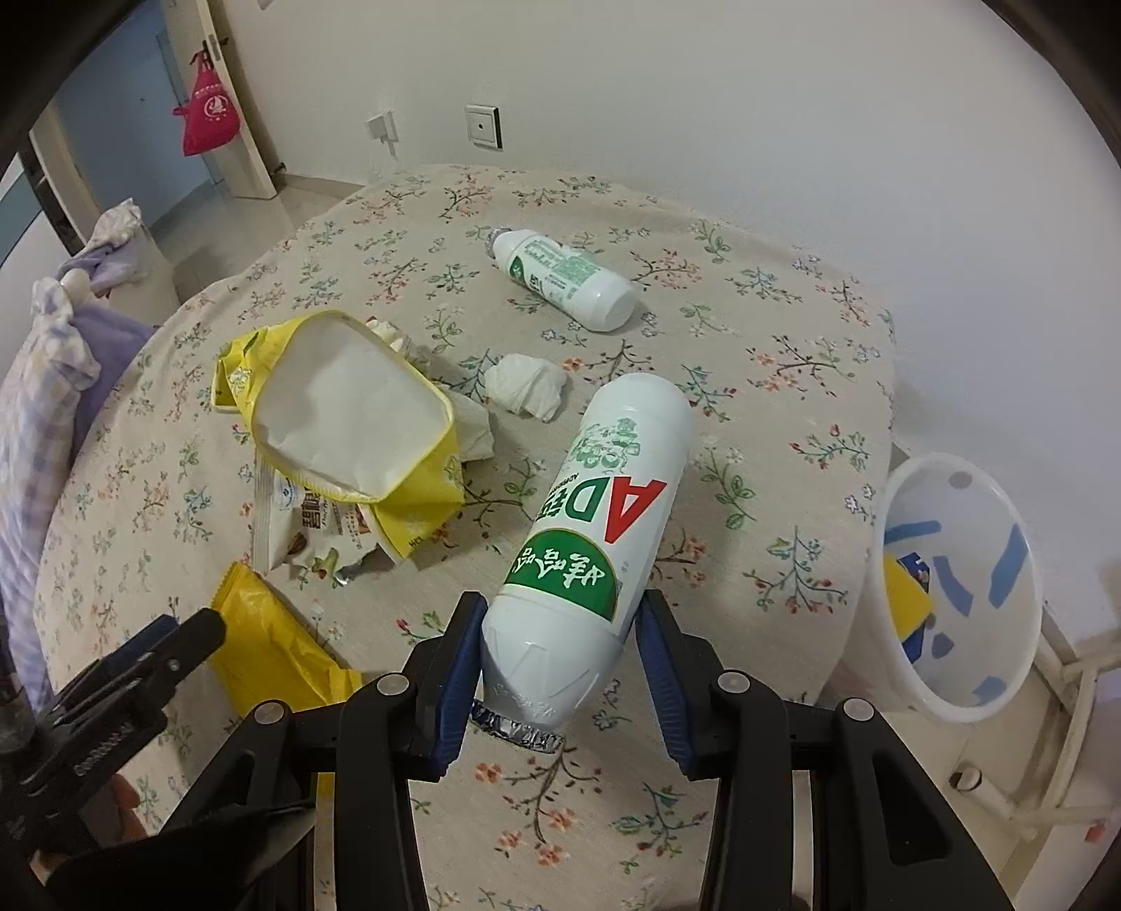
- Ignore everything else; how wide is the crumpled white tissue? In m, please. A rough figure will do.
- roughly 0.03 m
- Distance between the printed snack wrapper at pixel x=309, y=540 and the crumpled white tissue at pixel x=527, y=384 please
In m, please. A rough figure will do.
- roughly 0.14 m
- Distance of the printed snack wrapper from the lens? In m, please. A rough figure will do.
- roughly 0.19 m
